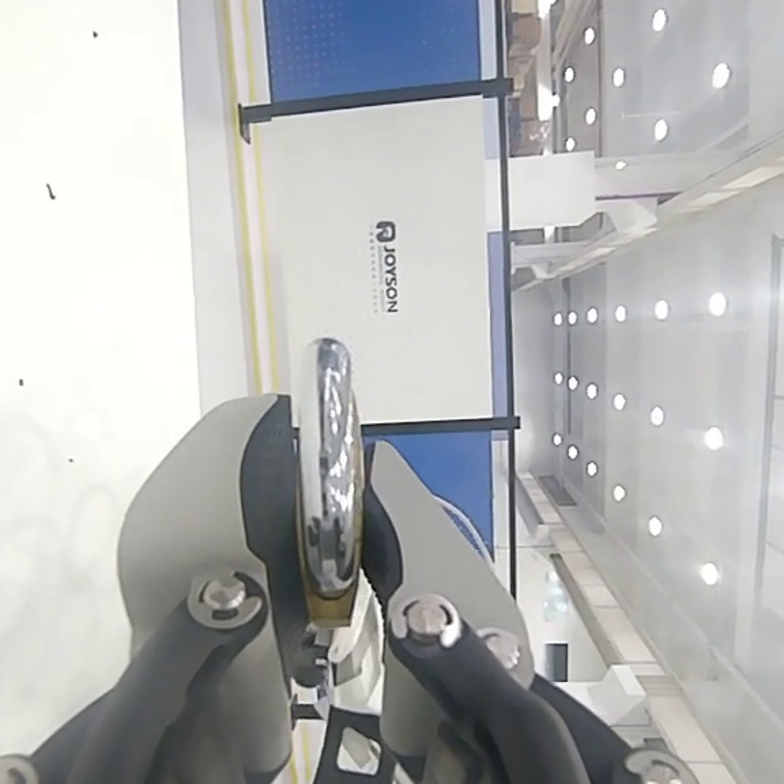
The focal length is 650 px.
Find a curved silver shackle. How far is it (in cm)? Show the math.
Location: (332, 466)
Opposite edges: (325, 338), (335, 603)
Size in the image = √((335 - 325)² + (603 - 338)²) = 265 px
Real size ≈ 4.5 cm
Distance = focal length · real size / size in the image = 650 · 4.5 / 265 = 11.0 cm
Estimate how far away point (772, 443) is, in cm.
486.0
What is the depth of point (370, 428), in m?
3.054
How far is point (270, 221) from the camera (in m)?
2.912
